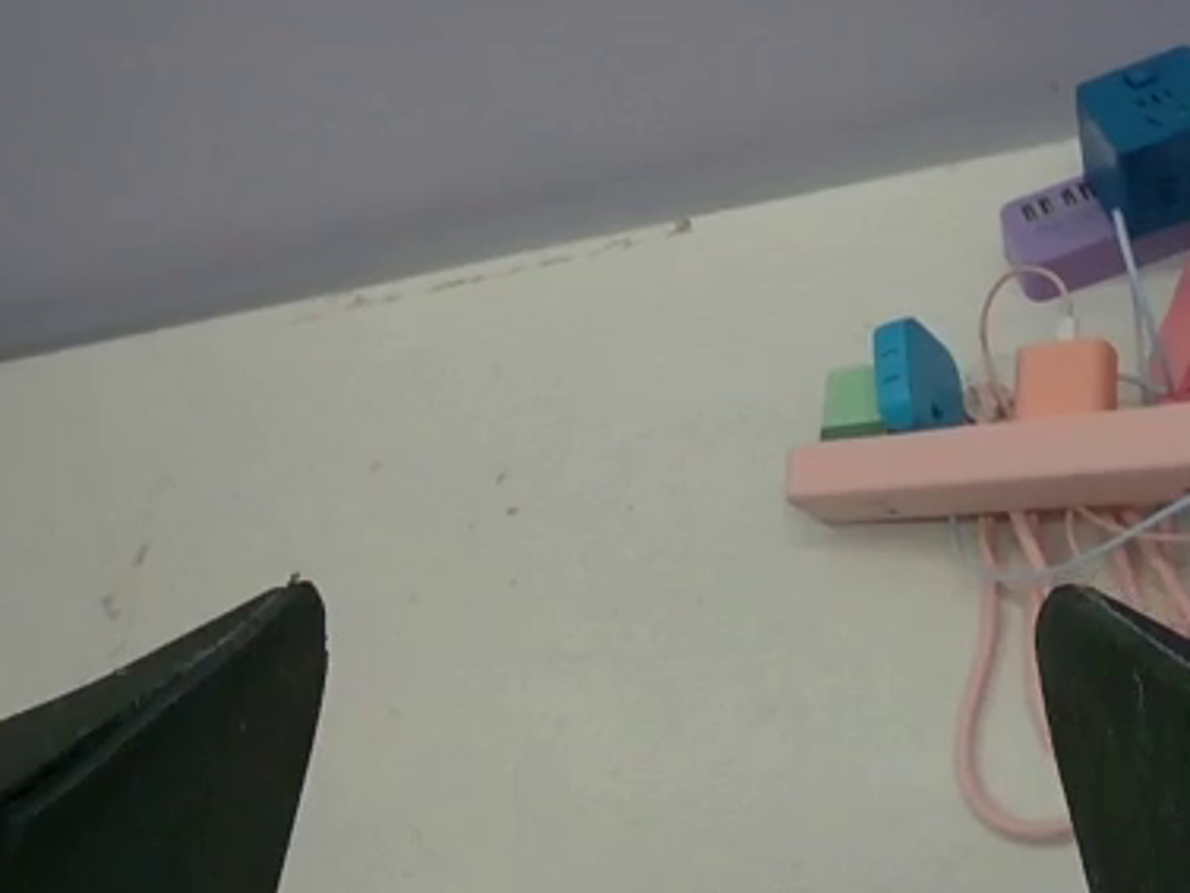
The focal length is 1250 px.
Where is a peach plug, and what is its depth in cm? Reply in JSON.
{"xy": [1065, 377], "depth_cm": 53.7}
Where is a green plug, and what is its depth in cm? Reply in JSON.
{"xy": [850, 402], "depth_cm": 59.5}
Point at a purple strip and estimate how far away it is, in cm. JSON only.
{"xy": [1062, 225], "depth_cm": 64.7}
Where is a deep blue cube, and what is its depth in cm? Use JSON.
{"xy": [1153, 134], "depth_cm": 57.8}
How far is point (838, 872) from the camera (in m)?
0.515
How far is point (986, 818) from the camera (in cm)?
50.7
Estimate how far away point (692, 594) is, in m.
0.618
